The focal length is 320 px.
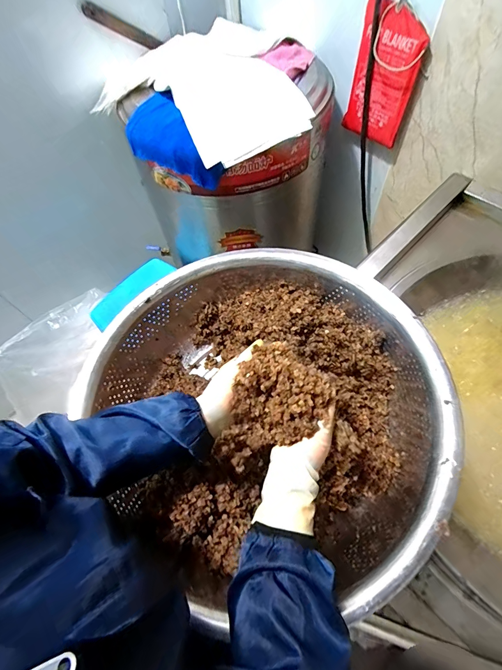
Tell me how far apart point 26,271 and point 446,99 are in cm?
150.4

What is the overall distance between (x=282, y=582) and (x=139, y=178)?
3.944ft

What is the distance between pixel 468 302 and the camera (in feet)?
2.702

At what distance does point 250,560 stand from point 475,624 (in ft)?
1.476

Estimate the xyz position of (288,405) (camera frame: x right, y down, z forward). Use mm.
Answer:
(45, 85, 396)

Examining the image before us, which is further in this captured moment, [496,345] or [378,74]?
[378,74]

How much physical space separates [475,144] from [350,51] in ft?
2.265

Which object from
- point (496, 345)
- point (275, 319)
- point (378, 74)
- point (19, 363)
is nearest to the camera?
point (275, 319)

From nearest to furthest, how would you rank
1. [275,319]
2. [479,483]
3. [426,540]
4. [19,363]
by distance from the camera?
1. [426,540]
2. [275,319]
3. [479,483]
4. [19,363]

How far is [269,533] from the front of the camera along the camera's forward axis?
0.346m

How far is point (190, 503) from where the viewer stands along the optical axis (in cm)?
45.9

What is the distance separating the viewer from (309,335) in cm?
55.7

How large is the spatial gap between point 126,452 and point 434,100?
109.8cm

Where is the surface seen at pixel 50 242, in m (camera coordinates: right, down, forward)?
(-0.734, -0.339, 1.190)

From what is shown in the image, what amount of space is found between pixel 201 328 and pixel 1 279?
106.8cm

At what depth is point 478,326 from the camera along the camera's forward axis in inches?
31.49

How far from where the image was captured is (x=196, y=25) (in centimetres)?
101.7

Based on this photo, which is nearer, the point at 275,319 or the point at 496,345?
the point at 275,319

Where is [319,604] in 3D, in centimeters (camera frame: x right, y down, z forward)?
(6.5, 25.5, 30.8)

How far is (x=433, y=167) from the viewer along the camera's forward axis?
97.6 centimetres

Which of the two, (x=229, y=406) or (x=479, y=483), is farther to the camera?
(x=479, y=483)

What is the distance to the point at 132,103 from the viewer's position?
83.9 centimetres

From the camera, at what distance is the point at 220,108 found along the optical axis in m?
0.794
